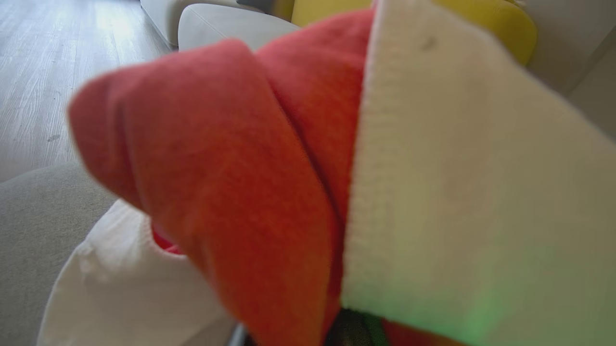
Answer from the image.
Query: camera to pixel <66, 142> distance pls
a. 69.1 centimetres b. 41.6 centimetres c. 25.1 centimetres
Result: a
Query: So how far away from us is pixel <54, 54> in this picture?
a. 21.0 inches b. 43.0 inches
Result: b
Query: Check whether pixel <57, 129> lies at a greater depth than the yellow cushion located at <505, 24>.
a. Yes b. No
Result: a
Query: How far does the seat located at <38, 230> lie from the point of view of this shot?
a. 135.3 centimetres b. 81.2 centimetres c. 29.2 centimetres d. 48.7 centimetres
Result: d
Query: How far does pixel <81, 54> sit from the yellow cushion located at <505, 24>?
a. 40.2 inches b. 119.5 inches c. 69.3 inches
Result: c
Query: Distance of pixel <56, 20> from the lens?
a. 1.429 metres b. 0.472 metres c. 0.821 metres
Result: a
